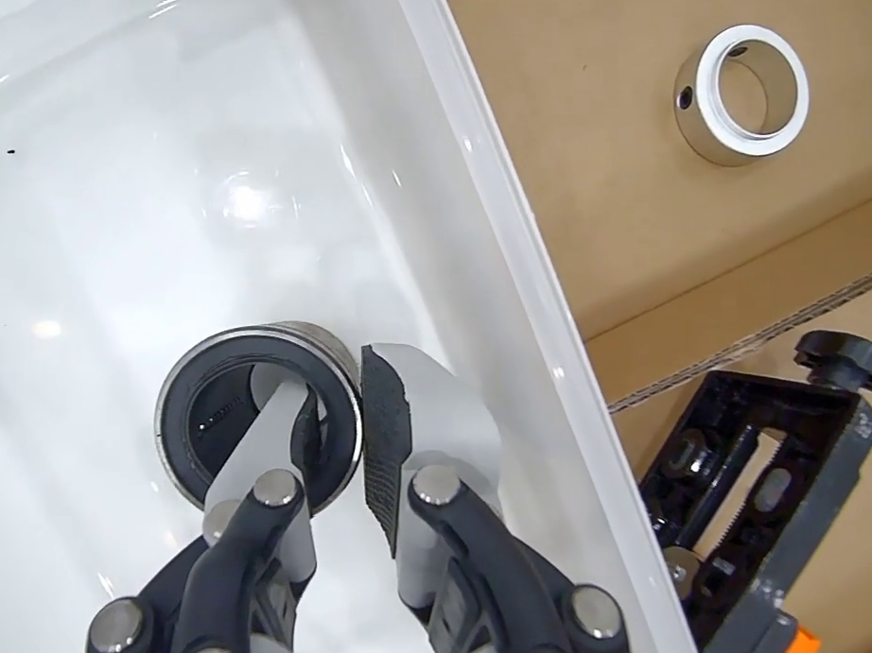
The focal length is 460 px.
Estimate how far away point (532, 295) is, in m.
0.088
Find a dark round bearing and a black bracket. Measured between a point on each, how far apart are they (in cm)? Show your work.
Dark round bearing: pixel (181, 426), depth: about 12.4 cm
Black bracket: pixel (758, 510), depth: about 14.0 cm
Difference in the image plane: about 17.9 cm
Depth difference = 14.0 - 12.4 = 1.6 cm
Distance = sqrt(difference in the image plane^2 + depth difference^2) = sqrt(17.9^2 + 1.6^2) = 18.0 cm
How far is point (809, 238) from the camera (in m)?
0.171
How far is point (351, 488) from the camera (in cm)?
18.6
